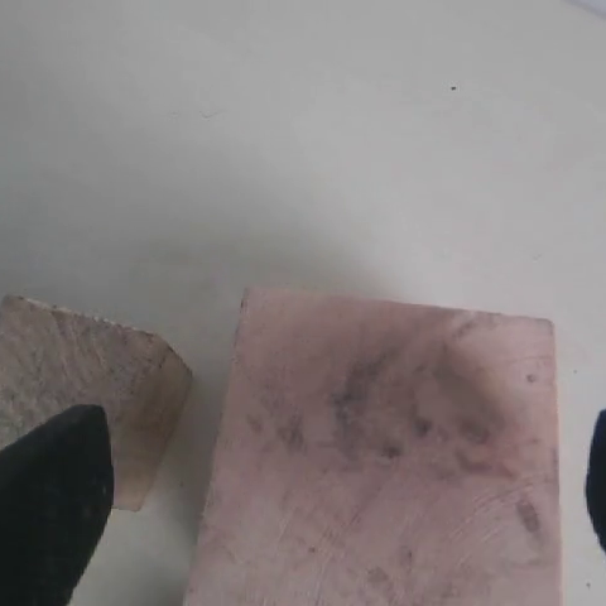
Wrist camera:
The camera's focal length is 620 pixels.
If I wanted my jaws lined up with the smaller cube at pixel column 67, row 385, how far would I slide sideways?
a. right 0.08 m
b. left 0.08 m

b. left 0.08 m

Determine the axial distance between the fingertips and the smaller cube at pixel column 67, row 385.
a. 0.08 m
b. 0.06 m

b. 0.06 m

